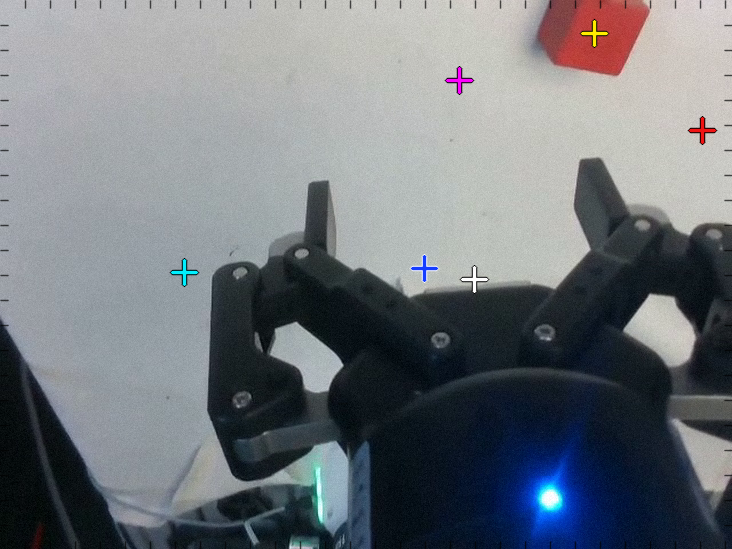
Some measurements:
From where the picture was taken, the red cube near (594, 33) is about 18.7 in away.
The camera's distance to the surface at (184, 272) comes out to 25.3 in.
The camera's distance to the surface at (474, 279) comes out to 26.6 in.
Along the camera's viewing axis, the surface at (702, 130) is 23.2 in out.
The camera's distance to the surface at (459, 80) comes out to 21.2 in.
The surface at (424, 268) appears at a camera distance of 26.0 in.
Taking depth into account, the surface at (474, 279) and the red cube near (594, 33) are 10.4 in apart.
